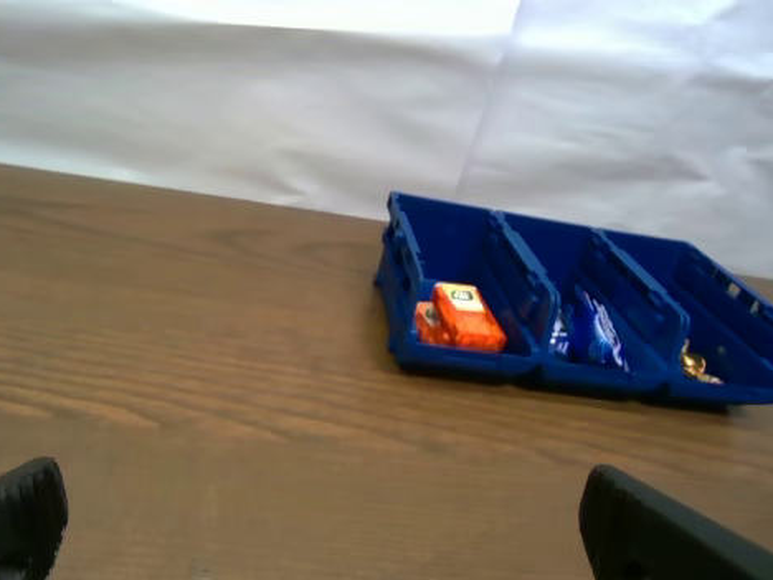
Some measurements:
From the lens, the blue three-compartment tray @ (x=663, y=313) is about 386 mm away.
Measured point to point, the orange candy @ (x=468, y=323) and the blue three-compartment tray @ (x=663, y=313) are 144 mm apart.
The z-distance from the camera to the orange candy @ (x=468, y=323) is 382 mm.
Physically, the orange candy @ (x=468, y=323) is about 62 mm in length.
